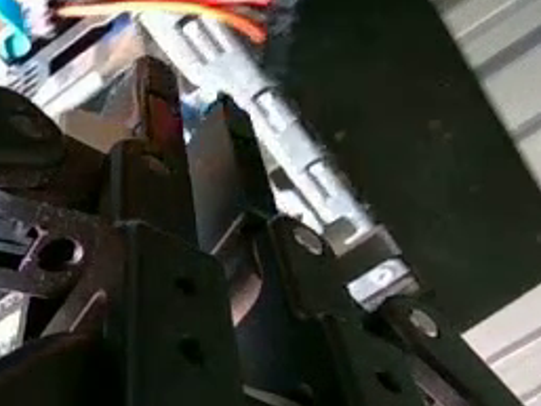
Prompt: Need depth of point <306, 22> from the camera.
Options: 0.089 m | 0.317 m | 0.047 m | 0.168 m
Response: 0.168 m

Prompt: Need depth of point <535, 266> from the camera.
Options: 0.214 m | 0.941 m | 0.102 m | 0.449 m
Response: 0.214 m

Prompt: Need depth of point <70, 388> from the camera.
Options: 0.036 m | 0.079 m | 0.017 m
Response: 0.079 m

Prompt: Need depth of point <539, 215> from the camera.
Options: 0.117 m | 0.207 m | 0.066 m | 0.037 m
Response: 0.207 m

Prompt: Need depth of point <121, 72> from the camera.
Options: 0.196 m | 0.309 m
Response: 0.196 m

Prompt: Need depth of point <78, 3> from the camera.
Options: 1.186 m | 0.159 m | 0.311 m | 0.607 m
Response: 0.159 m

